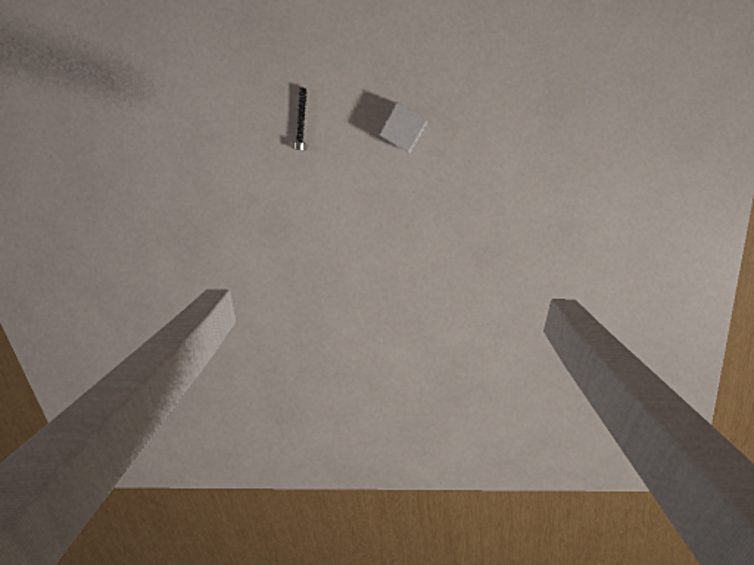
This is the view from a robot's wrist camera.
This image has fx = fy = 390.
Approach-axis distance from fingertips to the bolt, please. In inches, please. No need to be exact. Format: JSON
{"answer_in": 10}
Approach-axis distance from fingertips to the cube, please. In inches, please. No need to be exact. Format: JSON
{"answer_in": 9}
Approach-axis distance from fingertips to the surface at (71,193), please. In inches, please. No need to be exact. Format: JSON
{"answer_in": 11}
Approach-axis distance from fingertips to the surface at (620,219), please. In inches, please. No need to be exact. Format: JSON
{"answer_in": 9}
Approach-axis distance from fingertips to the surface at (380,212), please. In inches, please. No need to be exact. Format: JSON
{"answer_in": 10}
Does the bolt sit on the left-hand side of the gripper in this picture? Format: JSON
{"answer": true}
